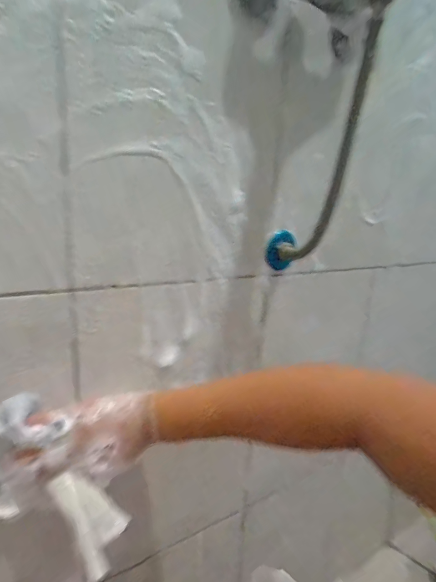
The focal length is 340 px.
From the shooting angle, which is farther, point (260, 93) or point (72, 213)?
point (260, 93)

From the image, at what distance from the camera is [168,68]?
0.329 metres

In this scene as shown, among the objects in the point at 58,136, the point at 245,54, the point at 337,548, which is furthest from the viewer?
the point at 337,548

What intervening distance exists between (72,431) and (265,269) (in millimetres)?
293

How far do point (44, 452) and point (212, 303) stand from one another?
9.28 inches

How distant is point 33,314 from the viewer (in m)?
0.323

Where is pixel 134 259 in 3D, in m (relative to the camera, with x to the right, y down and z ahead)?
(-0.089, -0.034, 0.357)

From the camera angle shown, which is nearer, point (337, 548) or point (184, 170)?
point (184, 170)

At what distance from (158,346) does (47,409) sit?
129 millimetres

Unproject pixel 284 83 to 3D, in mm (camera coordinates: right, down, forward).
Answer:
(80, -248, 402)

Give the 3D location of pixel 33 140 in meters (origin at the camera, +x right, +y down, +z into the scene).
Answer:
(-0.158, -0.129, 0.288)

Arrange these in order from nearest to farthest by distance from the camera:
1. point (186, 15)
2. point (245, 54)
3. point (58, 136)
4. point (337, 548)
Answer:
point (58, 136) → point (186, 15) → point (245, 54) → point (337, 548)

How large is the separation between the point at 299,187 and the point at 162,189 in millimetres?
195

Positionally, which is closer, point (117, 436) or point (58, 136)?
point (58, 136)

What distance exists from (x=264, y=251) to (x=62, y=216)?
0.247 m

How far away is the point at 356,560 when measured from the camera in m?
0.796

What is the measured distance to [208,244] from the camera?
401 millimetres

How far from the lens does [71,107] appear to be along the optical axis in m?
0.296

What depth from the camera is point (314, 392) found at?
314 mm

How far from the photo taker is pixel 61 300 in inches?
13.00

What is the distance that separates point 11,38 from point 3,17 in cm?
1.3

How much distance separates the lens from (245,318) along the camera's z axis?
45.5cm

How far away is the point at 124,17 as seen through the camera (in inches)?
11.91
